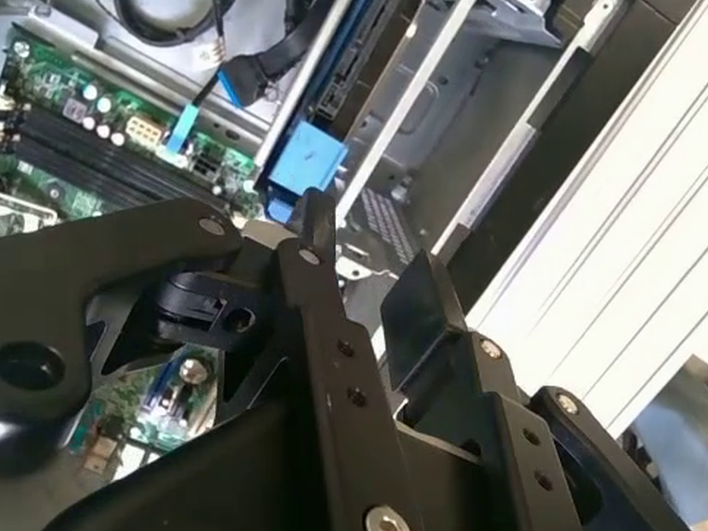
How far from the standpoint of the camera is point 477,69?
0.361 metres

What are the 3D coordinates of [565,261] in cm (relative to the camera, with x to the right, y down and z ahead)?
(15.5, -0.3, 42.7)

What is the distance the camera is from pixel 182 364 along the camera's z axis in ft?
1.361

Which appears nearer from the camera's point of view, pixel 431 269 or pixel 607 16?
pixel 431 269

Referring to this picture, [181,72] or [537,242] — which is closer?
[181,72]

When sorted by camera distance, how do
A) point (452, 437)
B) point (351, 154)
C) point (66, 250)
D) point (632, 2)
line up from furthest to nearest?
point (351, 154), point (632, 2), point (452, 437), point (66, 250)

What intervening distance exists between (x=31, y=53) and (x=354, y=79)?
0.224m

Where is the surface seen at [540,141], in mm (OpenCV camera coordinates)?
(68, -46, 213)

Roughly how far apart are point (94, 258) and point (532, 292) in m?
0.392

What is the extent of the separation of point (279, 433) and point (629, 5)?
0.192 meters

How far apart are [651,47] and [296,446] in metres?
0.193

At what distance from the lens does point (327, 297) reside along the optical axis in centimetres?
10.4

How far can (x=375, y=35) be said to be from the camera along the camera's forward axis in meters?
0.212

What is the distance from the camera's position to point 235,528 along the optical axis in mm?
63

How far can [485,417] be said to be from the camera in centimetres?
9.8

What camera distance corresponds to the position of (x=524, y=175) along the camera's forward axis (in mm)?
218

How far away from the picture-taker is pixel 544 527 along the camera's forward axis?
0.249ft

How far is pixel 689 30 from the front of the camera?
36.7cm

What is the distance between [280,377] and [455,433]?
35 mm

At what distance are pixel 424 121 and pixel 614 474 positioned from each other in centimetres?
30.2

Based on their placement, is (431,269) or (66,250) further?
(431,269)

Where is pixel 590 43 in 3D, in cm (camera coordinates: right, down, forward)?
(8.3, -7.8, 20.4)

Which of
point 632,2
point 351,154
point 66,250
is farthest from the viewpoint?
point 351,154
